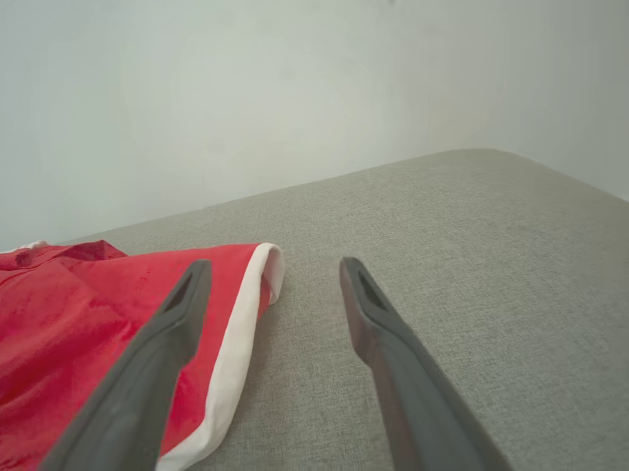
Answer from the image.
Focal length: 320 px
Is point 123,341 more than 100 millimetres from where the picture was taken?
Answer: yes
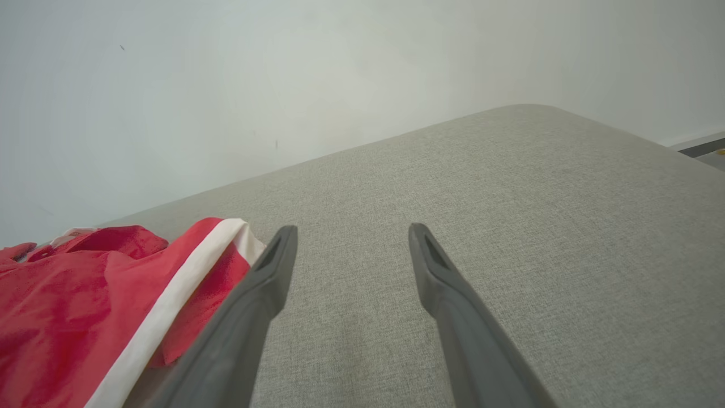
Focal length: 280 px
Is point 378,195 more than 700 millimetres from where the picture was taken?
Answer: no
